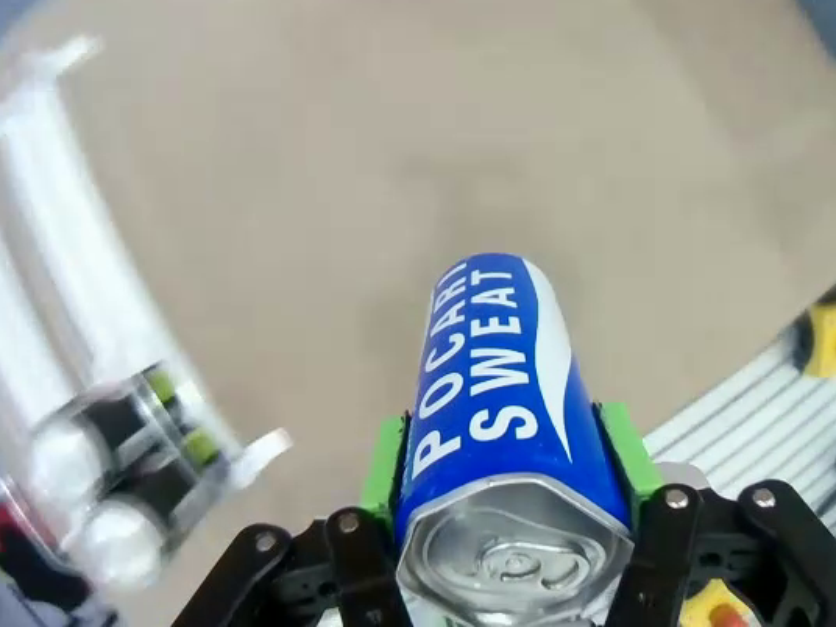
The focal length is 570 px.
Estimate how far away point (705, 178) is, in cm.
40.5
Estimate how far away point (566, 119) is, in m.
0.394
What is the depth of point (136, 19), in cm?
36.2
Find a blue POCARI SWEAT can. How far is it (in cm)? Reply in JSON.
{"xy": [513, 509], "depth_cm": 10.5}
